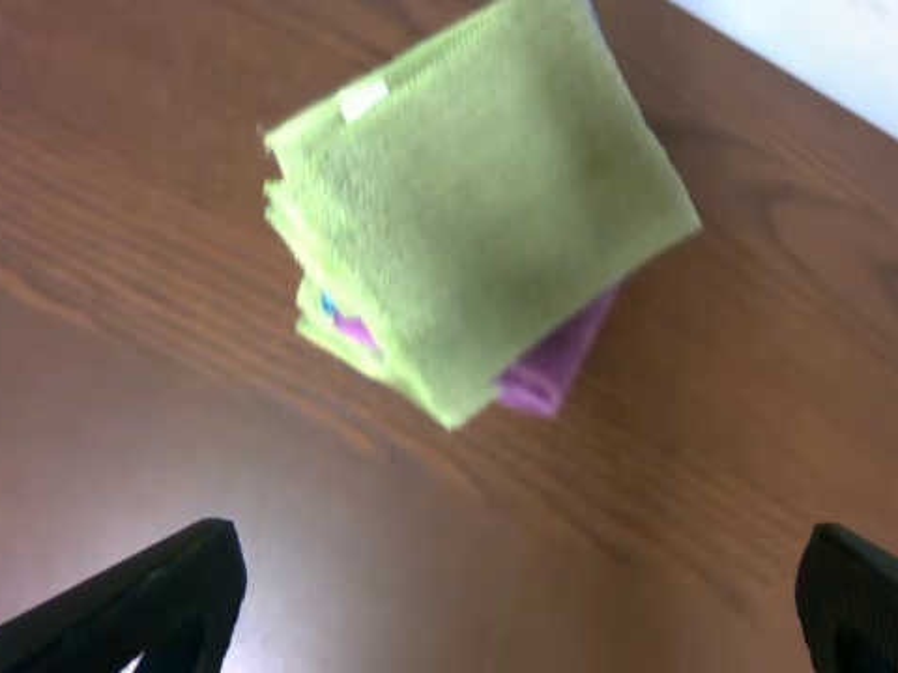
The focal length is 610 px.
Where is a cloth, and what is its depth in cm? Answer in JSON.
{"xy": [476, 202], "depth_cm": 23.2}
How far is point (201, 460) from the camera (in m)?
0.313
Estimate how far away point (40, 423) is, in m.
0.298
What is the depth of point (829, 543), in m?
0.087
